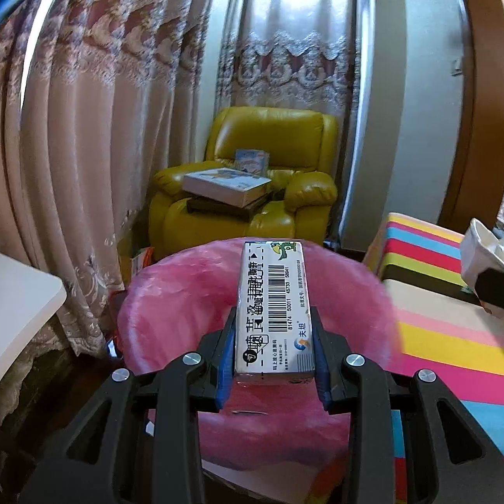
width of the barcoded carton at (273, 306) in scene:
3.4 cm
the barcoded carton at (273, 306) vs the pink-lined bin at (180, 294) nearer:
the barcoded carton
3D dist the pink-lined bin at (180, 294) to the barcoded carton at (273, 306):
17.6 cm
